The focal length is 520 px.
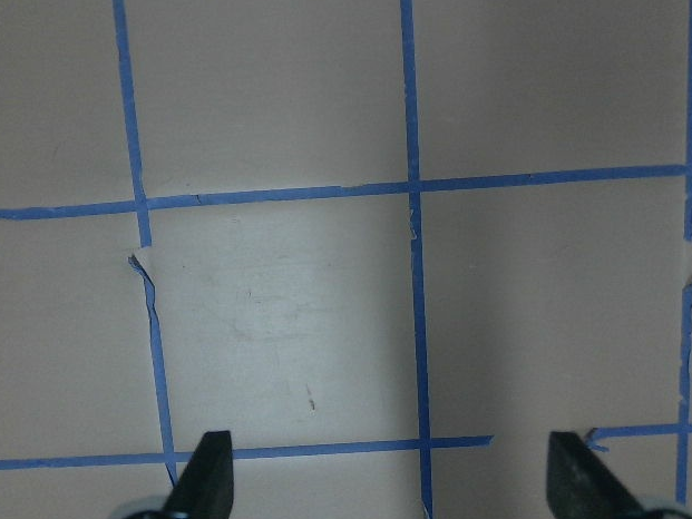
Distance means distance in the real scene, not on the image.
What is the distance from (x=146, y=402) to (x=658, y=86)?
0.54 m

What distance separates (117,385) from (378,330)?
0.25 meters

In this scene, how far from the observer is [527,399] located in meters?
0.48

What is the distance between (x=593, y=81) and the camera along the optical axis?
440 millimetres

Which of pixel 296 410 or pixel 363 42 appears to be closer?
pixel 363 42

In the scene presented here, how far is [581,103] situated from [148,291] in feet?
1.36

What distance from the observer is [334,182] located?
45.4 centimetres

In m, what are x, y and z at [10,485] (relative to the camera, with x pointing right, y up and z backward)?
(-0.324, -0.218, -0.497)

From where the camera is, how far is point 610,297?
46.6cm

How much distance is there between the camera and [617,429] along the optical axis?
1.585 ft

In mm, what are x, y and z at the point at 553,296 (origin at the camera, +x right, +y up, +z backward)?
(187, -34, -467)

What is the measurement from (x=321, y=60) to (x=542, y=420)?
1.253 ft

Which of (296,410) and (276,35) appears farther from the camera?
(296,410)

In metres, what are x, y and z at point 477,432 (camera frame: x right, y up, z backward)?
(0.123, -0.163, -0.485)

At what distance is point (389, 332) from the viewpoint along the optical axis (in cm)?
47.3

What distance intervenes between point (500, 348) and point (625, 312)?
0.12 meters

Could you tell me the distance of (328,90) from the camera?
44.3 cm

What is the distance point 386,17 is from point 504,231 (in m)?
0.21

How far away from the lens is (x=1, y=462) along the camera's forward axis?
49.3 centimetres

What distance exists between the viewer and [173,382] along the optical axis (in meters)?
0.48
